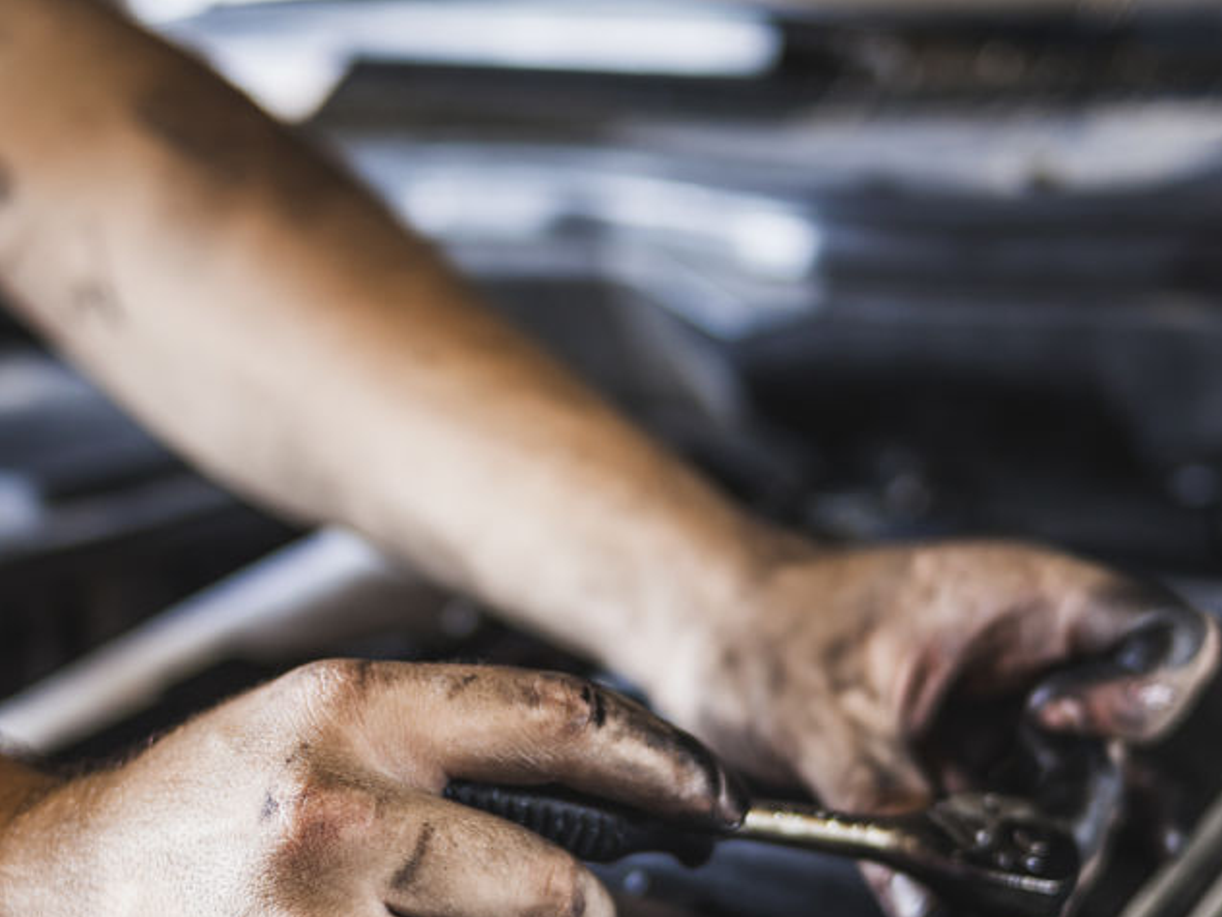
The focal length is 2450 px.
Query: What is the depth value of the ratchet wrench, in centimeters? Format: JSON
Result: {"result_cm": 53.0}
